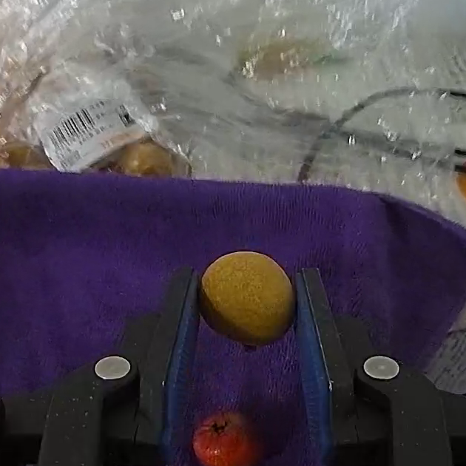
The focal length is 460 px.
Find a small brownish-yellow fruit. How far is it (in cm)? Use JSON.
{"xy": [247, 294], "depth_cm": 10.6}
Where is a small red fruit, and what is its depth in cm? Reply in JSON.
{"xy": [227, 444], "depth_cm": 12.4}
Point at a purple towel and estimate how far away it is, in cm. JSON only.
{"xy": [1, 281], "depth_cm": 19.0}
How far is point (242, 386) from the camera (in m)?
0.152
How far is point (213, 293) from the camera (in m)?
0.108
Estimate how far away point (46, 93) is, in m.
0.218
